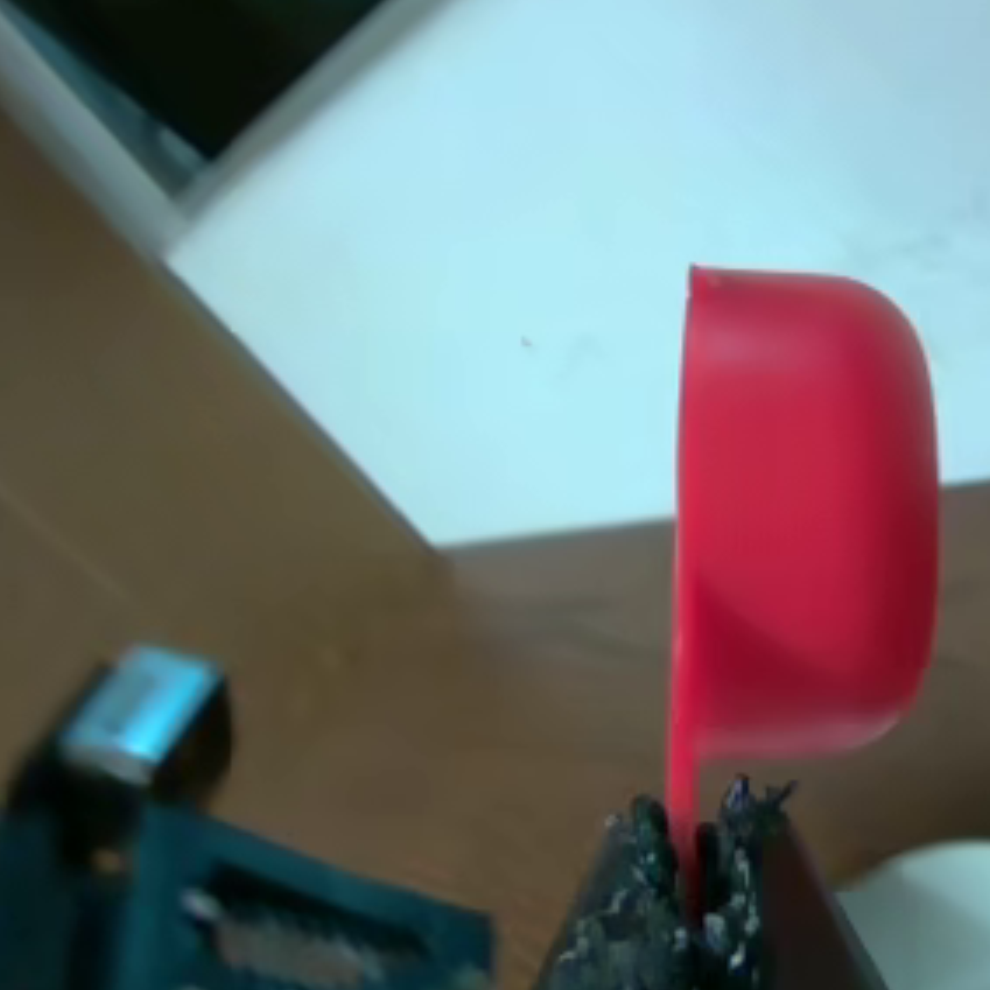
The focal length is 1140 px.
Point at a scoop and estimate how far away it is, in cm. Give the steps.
Pixel: (806, 407)
Opposite edges: (798, 754), (816, 279)
Size in pixels = √((816 - 798)² + (754 - 279)²) = 475 px
Actual size ≈ 4.1 cm
Depth = focal length × actual size / size in pixels = 1140 × 4.1 / 475 = 9.8 cm
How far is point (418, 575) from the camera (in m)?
1.04
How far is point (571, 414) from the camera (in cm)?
78.1
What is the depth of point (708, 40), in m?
0.51
